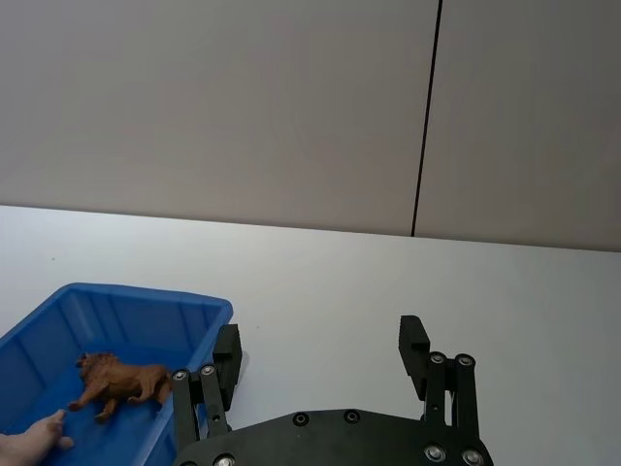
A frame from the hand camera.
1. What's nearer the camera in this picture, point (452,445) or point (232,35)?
point (452,445)
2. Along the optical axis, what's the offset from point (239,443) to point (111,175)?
51.7 cm
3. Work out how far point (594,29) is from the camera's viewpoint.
40.1 cm
